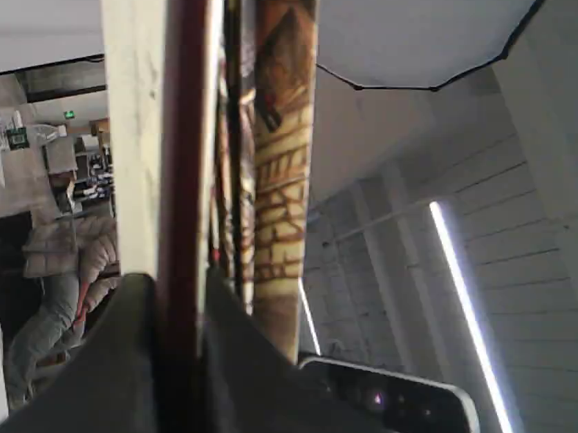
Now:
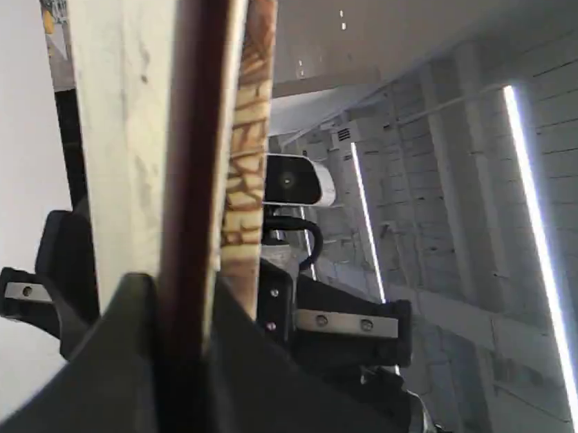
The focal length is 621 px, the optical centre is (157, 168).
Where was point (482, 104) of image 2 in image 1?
[412, 219]
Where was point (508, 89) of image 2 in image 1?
[434, 204]
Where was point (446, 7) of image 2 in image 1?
[369, 130]
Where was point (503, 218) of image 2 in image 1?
[445, 331]
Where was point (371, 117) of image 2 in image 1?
[310, 234]
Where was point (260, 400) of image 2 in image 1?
on the gripper
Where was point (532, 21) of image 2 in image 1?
[448, 142]
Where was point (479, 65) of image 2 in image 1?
[404, 183]
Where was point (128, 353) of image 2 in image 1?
on the gripper
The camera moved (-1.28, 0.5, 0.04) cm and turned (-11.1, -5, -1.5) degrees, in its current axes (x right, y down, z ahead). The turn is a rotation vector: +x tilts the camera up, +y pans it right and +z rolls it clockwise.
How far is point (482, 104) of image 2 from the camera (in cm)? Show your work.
Match in image 1: (412, 219)
Lens distortion: small
With the camera's turn undone = (412, 219) rotated by (11.1, 5, 1.5) degrees = (479, 106)
Shift in x = 479 − 482 = -3 px, too small to triangulate
Estimated depth ≈ 387.8 cm
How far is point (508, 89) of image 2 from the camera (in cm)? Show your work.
Match in image 1: (434, 204)
Lens distortion: small
With the camera's turn undone = (434, 204) rotated by (11.1, 5, 1.5) degrees = (505, 90)
Shift in x = 505 − 508 = -3 px, too small to triangulate
Estimated depth ≈ 369.3 cm
